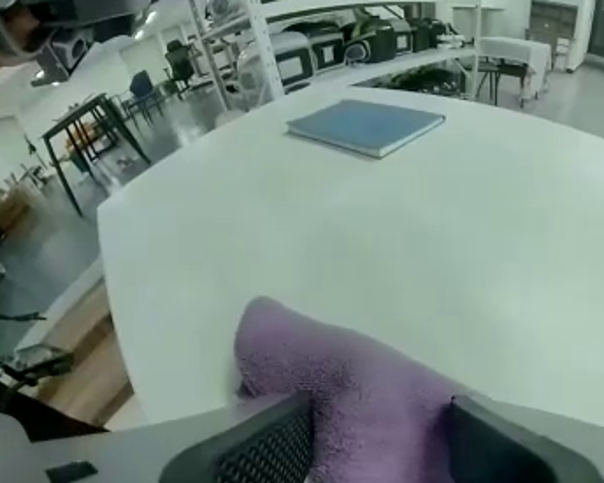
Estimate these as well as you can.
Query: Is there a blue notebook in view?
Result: yes
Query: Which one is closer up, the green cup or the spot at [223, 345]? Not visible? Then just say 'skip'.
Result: skip
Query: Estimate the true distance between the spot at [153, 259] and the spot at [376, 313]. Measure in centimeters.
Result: roughly 26.4 centimeters
